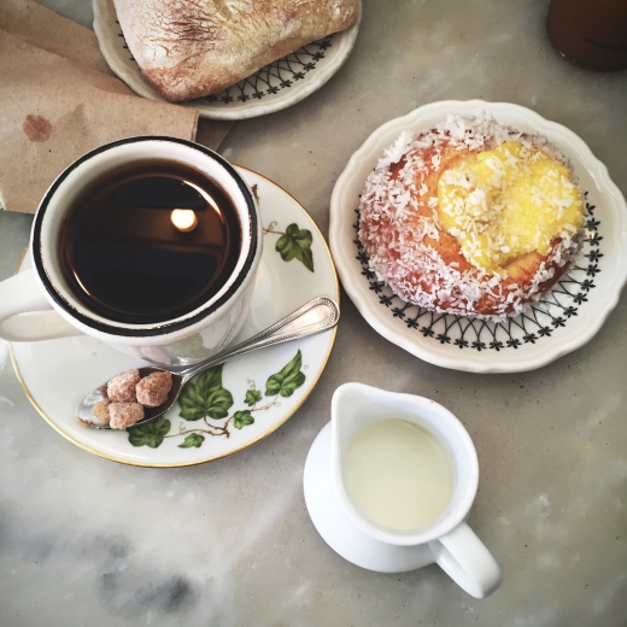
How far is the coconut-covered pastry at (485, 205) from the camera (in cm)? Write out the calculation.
Edges: (359, 217), (584, 216)
Real size ≈ 11.0 cm
Apparent size = √((584 - 359)² + (217 - 216)²) = 225 px
Focal length ≈ 650 px
Depth = focal length × real size / apparent size = 650 × 11.0 / 225 = 31.8 cm
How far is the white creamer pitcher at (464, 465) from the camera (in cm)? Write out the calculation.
Edges: (338, 387), (486, 595)
Real size ≈ 10.3 cm
Apparent size = √((486 - 338)² + (595 - 387)²) = 255 px
Depth = focal length × real size / apparent size = 650 × 10.3 / 255 = 26.3 cm
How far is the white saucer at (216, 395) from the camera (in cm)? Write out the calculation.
Edges: (55, 431), (317, 227)
Real size ≈ 15.9 cm
Apparent size = √((317 - 55)² + (431 - 227)²) = 332 px
Depth = focal length × real size / apparent size = 650 × 15.9 / 332 = 31.1 cm
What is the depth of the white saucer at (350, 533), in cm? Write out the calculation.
Edges: (321, 429), (430, 563)
Real size ≈ 7.8 cm
Apparent size = √((430 - 321)² + (563 - 429)²) = 173 px
Depth = focal length × real size / apparent size = 650 × 7.8 / 173 = 29.3 cm
